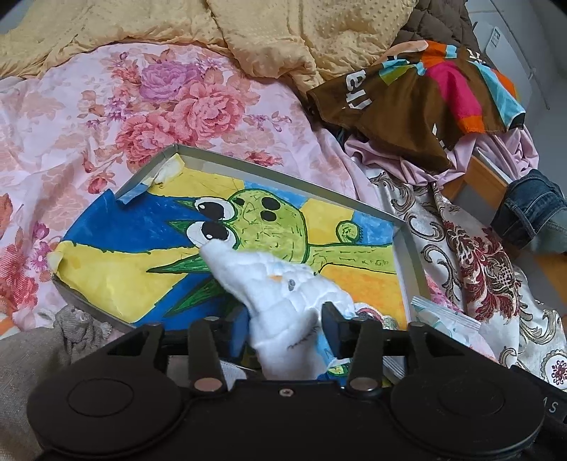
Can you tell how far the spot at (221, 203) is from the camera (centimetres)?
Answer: 31.0cm
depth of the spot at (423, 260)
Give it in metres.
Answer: 0.332m
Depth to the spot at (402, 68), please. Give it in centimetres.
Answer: 44.7cm
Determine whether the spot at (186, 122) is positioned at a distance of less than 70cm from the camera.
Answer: yes
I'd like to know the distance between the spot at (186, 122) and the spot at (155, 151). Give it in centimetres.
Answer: 8.6cm
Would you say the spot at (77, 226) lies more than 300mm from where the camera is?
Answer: no
